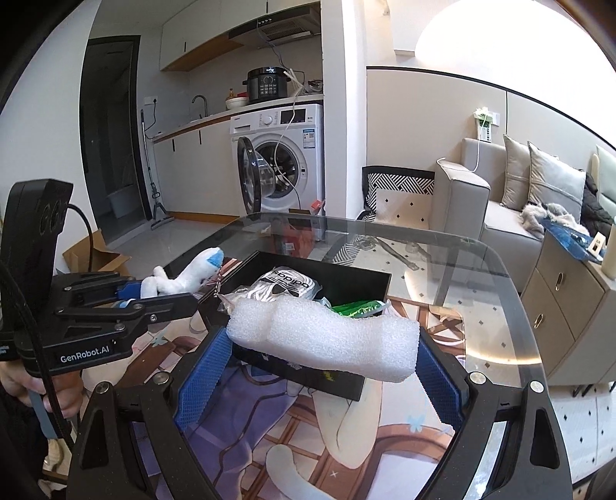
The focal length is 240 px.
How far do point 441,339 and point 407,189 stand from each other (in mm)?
1561

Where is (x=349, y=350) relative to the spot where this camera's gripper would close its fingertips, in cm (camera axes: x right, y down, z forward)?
(1.1, -0.3, -4.0)

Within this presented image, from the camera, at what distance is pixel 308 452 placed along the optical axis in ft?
0.509

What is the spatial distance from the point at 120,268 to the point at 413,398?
1.310m

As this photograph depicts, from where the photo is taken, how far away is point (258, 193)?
1.057m

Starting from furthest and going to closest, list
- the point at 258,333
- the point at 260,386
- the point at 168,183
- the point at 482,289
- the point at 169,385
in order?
the point at 168,183 → the point at 482,289 → the point at 260,386 → the point at 258,333 → the point at 169,385

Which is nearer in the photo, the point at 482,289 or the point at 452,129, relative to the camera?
the point at 482,289

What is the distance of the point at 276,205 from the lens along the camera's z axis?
54.72 inches

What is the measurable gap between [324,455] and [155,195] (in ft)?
8.219

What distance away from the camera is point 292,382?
0.719 feet

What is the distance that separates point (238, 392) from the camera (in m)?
0.207

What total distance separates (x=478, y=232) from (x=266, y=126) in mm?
1228

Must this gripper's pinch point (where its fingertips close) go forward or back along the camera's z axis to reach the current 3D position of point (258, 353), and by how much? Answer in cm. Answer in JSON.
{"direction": "forward", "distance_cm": 8.5}

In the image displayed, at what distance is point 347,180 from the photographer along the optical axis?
49.02 inches

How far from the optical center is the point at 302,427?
0.177 meters

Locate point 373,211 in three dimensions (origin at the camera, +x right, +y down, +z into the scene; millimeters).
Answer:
(417, -428, 1771)

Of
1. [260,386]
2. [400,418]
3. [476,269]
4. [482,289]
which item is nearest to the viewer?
[400,418]

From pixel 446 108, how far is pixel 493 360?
165.7 centimetres

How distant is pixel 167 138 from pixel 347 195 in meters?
1.745

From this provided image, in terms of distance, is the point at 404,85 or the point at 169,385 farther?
the point at 404,85

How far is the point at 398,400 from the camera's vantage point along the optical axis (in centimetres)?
19.4

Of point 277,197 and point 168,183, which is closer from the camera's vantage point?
point 277,197

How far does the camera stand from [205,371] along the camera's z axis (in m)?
0.081

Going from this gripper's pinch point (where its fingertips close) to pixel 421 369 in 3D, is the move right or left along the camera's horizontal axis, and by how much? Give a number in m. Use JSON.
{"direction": "right", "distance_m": 0.042}

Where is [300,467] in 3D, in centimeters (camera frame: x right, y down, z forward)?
(-1.5, 16.6, 14.2)

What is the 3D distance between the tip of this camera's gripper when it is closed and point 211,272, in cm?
10.1

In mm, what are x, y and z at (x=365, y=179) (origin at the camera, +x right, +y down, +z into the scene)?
(326, -619, 1575)
